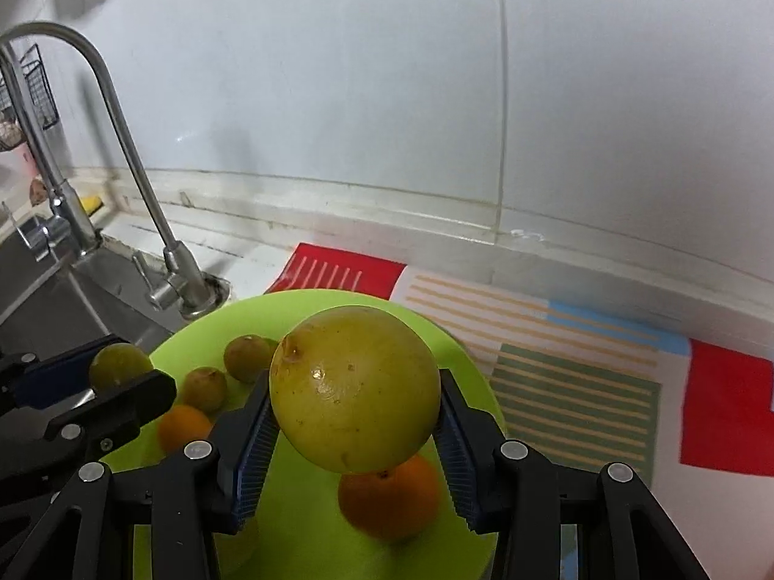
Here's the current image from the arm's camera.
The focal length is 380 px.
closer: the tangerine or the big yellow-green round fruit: big yellow-green round fruit
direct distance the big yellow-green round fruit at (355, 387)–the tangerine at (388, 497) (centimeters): 7
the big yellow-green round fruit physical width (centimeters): 5
